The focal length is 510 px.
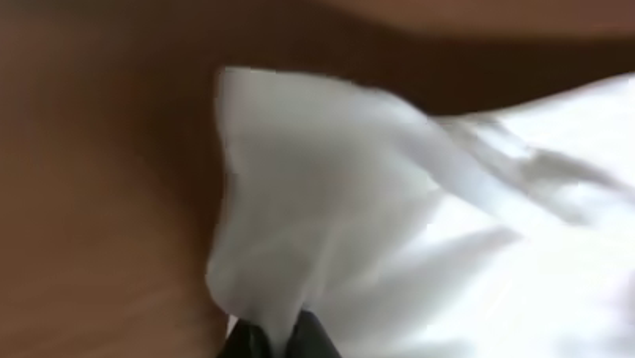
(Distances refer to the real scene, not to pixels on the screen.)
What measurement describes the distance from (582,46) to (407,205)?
107mm

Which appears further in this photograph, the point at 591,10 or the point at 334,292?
the point at 591,10

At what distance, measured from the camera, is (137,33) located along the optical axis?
8.25 inches

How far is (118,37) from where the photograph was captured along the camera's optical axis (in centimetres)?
20.9

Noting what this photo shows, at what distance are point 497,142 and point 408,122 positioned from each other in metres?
0.04

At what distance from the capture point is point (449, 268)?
0.20m

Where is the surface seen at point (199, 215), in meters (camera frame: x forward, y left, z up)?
(0.206, 0.048, -0.015)

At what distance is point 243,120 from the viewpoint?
8.24 inches

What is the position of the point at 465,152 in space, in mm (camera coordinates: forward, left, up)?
(204, -57, 11)

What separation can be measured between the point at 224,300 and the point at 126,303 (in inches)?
1.54

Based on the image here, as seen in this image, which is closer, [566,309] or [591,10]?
[566,309]

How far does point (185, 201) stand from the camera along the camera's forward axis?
0.677ft

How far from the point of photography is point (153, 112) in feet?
0.68

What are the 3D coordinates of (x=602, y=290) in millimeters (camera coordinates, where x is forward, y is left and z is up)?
(206, -109, -43)

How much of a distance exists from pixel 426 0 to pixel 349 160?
0.08 metres

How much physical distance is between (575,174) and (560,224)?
0.02 m

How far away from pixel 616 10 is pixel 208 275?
208 millimetres

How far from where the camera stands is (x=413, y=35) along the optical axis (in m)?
0.22

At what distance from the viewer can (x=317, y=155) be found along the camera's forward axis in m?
0.20

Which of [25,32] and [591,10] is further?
[591,10]

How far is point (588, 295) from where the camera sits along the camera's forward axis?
20.5 centimetres
